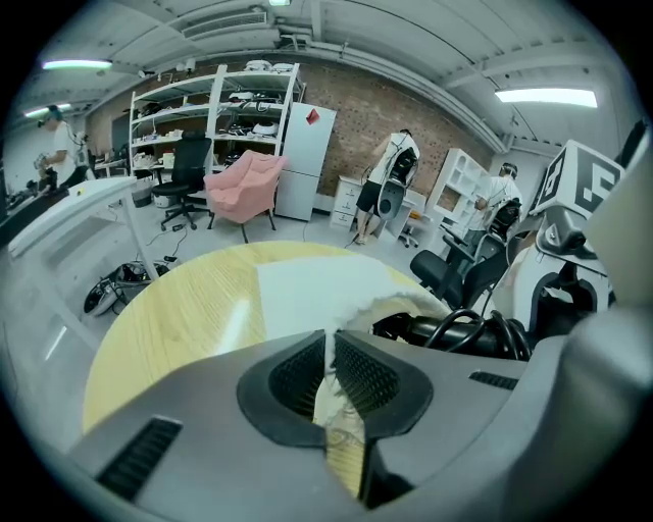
Operator: Quick one: depth of the surface at [386, 238]?
Robot: 2.64 m
Operator: camera to the surface at [321, 202] distance pls
Robot: 2.80 m
Operator: Which would the camera see as farther away: the surface at [219, 205] or the surface at [443, 206]?
Robot: the surface at [443, 206]
Operator: Is the surface at [323, 126] nearer to the point the photo was taken from than the surface at [417, 194]? Return a boolean.
Robot: true
Operator: From the camera, how far is the surface at [450, 140]?
Robot: 2.10 m
Operator: Between the surface at [321, 202] and the surface at [450, 140], what's the distance?
Robot: 2.91 m
